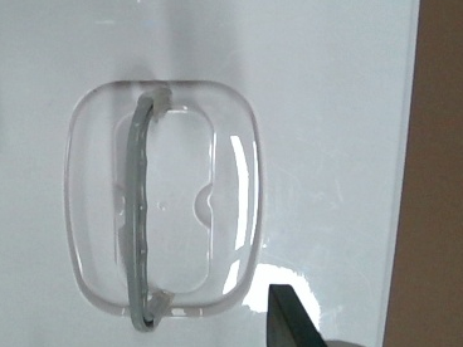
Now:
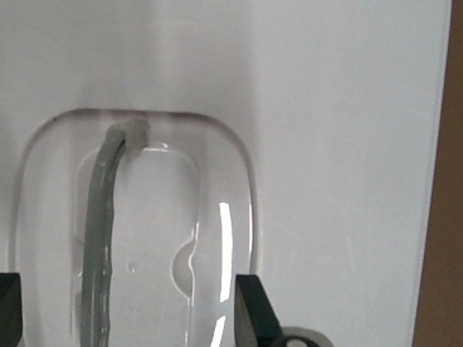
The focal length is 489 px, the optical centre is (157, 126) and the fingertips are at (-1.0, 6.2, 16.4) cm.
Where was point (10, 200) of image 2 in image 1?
[63, 157]
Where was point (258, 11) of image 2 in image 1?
out of view
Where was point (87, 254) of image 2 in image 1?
[127, 198]
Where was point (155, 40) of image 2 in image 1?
[173, 24]
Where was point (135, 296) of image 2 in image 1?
[165, 229]
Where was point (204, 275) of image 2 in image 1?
[220, 211]
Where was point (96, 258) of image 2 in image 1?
[134, 199]
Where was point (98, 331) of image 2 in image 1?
[139, 254]
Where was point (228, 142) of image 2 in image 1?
[237, 103]
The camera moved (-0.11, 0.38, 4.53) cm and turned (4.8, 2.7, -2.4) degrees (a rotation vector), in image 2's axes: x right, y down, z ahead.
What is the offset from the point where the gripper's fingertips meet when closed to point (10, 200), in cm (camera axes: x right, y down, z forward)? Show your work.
Same point in image 1: (63, 157)
Lens distortion: small
Corrected for the turn = (63, 157) rotated by (-4.8, -2.7, 2.4) degrees = (36, 194)
Shift in x = 36 - 10 = 26 px
Pixels from centre = 36 - 157 = -121 px
Depth = (focal length · move right - pixels from centre · move ahead) / shift = (489 · (-0.11) - (-121) · 4.53) / 26 = (-53.79 - (-548.13)) / 26 = 494.34 / 26 = 19.0 cm
Right of the camera = (x - centre x) · depth / focal length = (10 - 157) · 19.0 / 489 = -5.7 cm
Down from the camera = (y - centre y) · depth / focal length = (200 - 126) · 19.0 / 489 = 2.9 cm
From the fingertips = (right, down, depth) - fingertips = (-5.7, 2.9, 19.0) - (-1.0, 6.2, 16.4) = (-4.7, -3.3, 2.6) cm
If I closed now, would that point be between the fingertips? no
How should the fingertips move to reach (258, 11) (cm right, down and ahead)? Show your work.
Same point in image 1: out of view, so can't triangulate
Estimated depth ≈ 18.0 cm
Right of the camera = (x - centre x) · depth / focal length = (258 - 157) · 18.0 / 489 = 3.7 cm
Down from the camera = (y - centre y) · depth / focal length = (11 - 126) · 18.0 / 489 = -4.2 cm
From the fingertips = (right, down, depth) - fingertips = (3.7, -4.2, 18.0) - (-1.0, 6.2, 16.4) = (4.7, -10.4, 1.6) cm
If I closed now, would that point be between the fingertips? no
